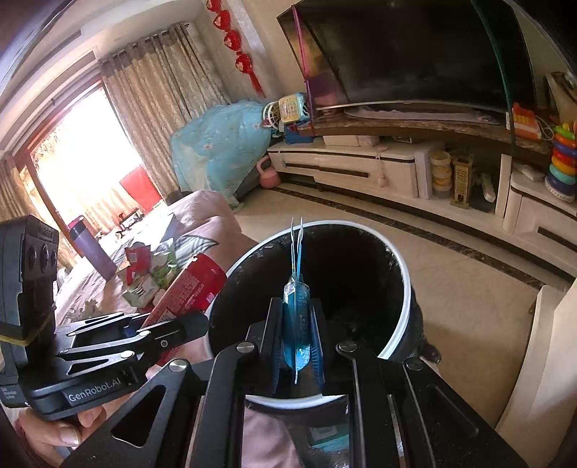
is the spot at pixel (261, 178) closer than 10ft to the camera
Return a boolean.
true
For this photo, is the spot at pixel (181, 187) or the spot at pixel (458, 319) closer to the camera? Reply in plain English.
Of the spot at pixel (181, 187) and the spot at pixel (458, 319), nearest the camera position is the spot at pixel (458, 319).
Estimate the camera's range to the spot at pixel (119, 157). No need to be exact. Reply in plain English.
The depth of the spot at pixel (119, 157) is 8ft.
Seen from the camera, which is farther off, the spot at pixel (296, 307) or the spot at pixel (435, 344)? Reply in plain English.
Looking at the spot at pixel (296, 307) and the spot at pixel (435, 344), the one further back is the spot at pixel (435, 344).
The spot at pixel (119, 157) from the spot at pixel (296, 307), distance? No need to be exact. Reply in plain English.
The 3D distance between the spot at pixel (119, 157) and the spot at pixel (296, 307) comes to 12ft.
